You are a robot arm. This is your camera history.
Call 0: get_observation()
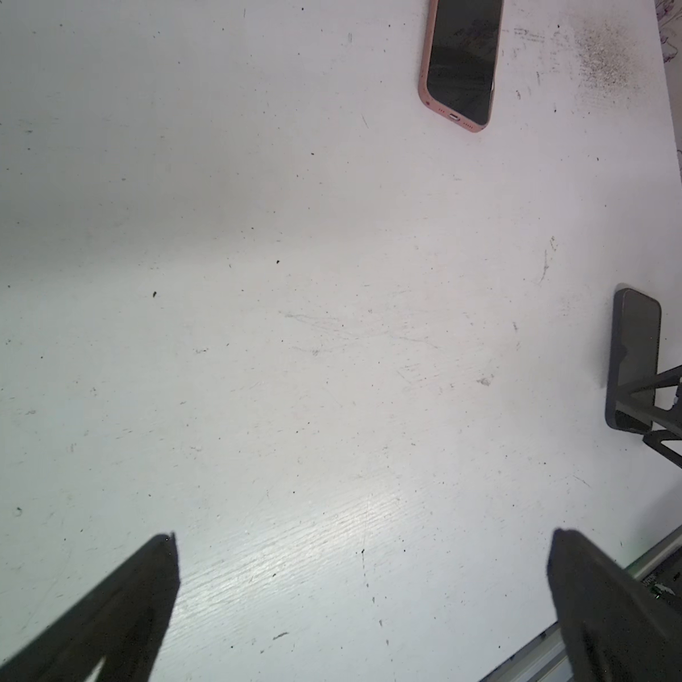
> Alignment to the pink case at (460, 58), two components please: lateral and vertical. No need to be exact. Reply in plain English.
The sideways and vertical offset from the gripper's axis to the pink case at (460, 58) is 9 cm to the right and 14 cm up.
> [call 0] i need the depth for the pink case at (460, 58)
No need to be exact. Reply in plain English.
The distance from the camera to the pink case at (460, 58) is 34 cm.
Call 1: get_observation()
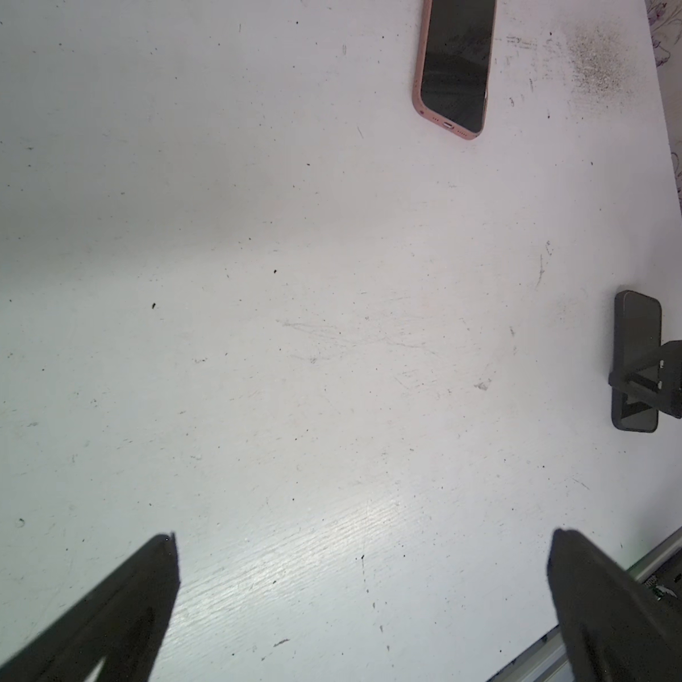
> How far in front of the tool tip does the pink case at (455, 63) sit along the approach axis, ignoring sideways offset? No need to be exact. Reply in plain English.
Along the tool axis, the pink case at (455, 63) sits beyond the tool tip by 35 cm.
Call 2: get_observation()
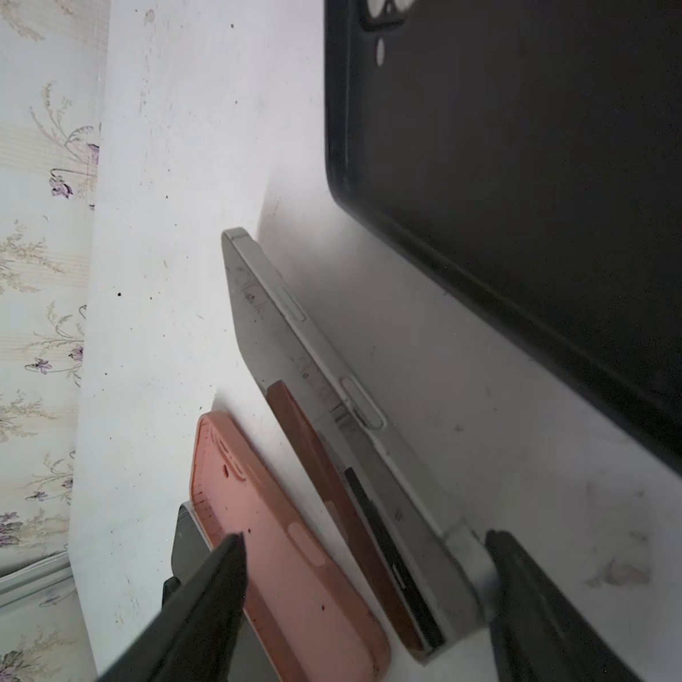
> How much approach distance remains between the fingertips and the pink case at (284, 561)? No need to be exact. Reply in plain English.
The forward distance from the fingertips along the gripper's pointing direction to the pink case at (284, 561) is 6 cm.
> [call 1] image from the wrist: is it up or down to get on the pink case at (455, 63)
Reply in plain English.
In image space, the end effector points at the pink case at (455, 63) after moving up.
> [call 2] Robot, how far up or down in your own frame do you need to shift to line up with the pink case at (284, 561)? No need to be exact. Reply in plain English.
The TCP, moving up or down in the tool frame to center on the pink case at (284, 561), needs to go 9 cm down.
